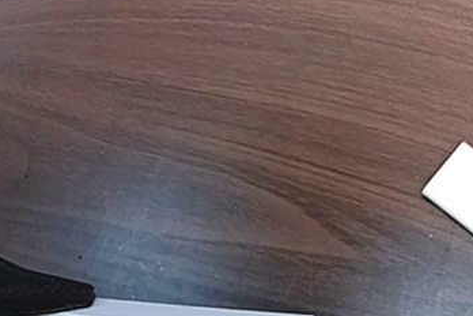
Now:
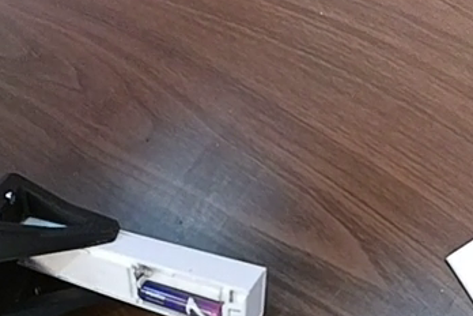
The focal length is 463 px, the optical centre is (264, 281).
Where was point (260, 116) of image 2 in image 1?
[143, 102]
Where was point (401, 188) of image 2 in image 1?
[336, 126]
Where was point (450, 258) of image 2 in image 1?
[427, 190]
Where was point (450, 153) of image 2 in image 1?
[384, 67]
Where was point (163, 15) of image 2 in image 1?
[23, 39]
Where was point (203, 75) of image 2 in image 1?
[72, 83]
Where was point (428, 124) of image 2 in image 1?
[346, 44]
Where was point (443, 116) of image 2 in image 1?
[361, 30]
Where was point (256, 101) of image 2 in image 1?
[135, 88]
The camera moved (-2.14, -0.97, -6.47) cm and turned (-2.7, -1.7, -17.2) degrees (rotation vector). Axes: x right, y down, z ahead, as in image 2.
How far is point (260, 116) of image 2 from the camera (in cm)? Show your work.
In image 1: (143, 102)
Lens distortion: too large to triangulate
Depth ≈ 27.5 cm
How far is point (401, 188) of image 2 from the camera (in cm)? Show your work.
In image 1: (336, 126)
Lens distortion: too large to triangulate
Depth ≈ 24.6 cm
